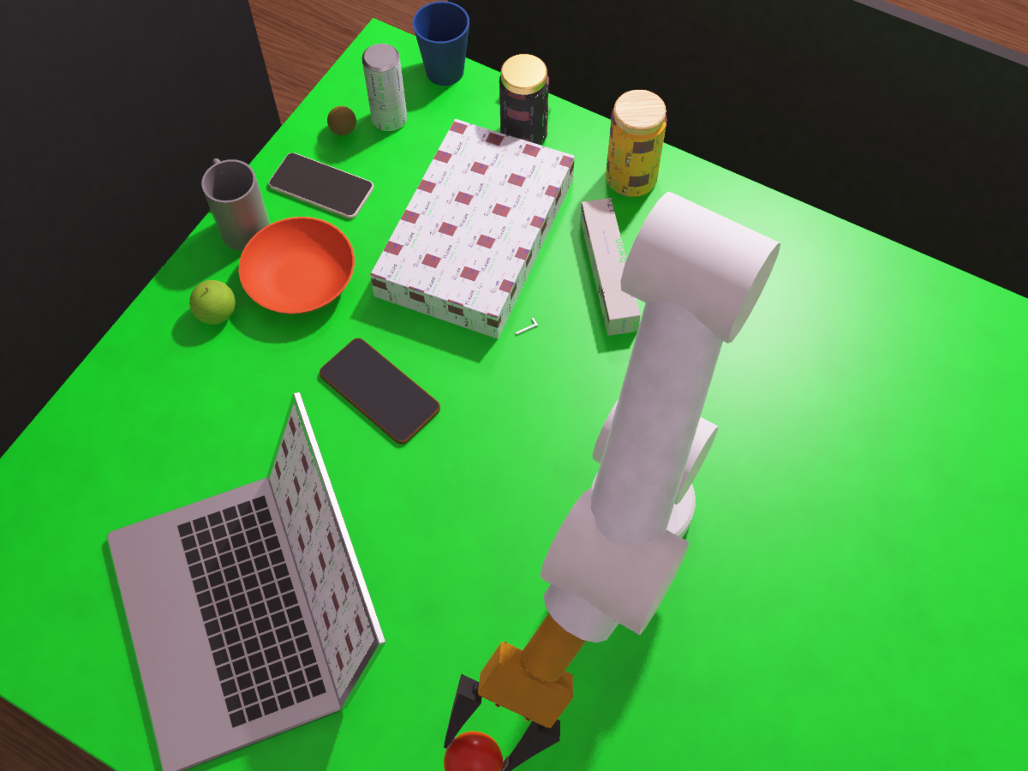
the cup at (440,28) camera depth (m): 1.81
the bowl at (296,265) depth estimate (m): 1.68
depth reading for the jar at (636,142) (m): 1.62
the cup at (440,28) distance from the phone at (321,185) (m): 0.31
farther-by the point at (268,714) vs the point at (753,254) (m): 0.37
